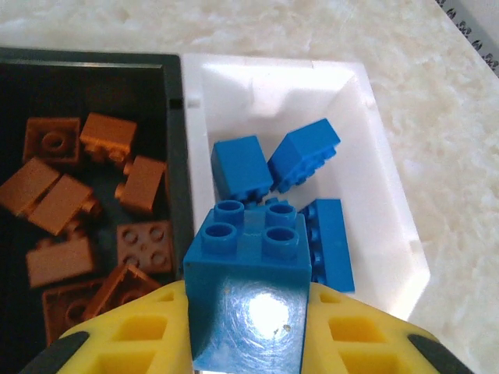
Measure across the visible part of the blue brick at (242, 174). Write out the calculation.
Real span ≈ 4.5 cm
Edge pixels: (236, 139), (247, 202)
Apparent span = √((247 − 236)² + (202 − 139)²) = 64 px
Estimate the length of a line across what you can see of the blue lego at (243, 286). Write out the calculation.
Real span ≈ 3.0 cm
Edge pixels: (185, 283), (308, 291)
Apparent span = √((308 − 185)² + (291 − 283)²) = 123 px
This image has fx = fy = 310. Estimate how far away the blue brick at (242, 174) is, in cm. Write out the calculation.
Distance = focal length × real span ÷ apparent span = 310 × 4.5 ÷ 64 = 21.8 cm
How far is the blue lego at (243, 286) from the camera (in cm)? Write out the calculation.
Distance = focal length × real span ÷ apparent span = 310 × 3.0 ÷ 123 = 7.6 cm
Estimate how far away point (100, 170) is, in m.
0.22
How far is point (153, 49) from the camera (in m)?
0.27
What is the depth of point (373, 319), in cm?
6.9
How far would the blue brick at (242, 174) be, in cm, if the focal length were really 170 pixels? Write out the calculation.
Distance = focal length × real span ÷ apparent span = 170 × 4.5 ÷ 64 = 12.0 cm
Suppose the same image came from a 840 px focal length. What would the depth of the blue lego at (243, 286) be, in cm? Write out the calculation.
Distance = focal length × real span ÷ apparent span = 840 × 3.0 ÷ 123 = 20.5 cm
